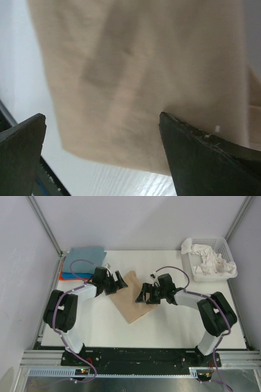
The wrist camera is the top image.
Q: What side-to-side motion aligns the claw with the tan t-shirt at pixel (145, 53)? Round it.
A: right by 3 centimetres
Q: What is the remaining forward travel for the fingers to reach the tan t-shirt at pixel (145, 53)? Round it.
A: 4 centimetres
